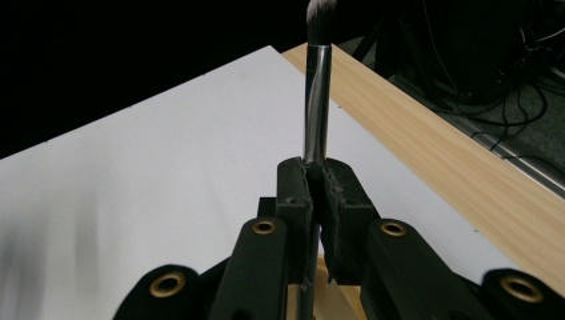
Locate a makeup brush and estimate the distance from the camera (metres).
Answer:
(316, 100), 0.093 metres

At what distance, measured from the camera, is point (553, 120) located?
3.662 feet

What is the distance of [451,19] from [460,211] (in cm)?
107.7

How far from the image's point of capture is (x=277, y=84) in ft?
1.38

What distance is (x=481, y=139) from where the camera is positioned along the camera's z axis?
1138 millimetres

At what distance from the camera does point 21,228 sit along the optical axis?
33.0 centimetres

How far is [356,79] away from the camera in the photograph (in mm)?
432

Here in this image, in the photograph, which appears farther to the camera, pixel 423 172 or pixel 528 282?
pixel 423 172

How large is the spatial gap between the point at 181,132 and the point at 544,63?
1474mm

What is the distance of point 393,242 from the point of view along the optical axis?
6.5 centimetres

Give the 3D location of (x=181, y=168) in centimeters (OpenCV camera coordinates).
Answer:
(-12.1, 1.1, 34.9)

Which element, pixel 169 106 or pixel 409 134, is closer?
pixel 409 134

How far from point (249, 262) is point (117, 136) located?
16.49 inches

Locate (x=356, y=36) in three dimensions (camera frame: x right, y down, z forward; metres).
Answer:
(0.349, -0.579, 1.358)

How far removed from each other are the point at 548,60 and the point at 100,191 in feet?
5.22

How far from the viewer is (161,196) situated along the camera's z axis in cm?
32.6

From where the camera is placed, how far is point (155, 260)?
10.94 inches

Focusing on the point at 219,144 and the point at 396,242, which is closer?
the point at 396,242
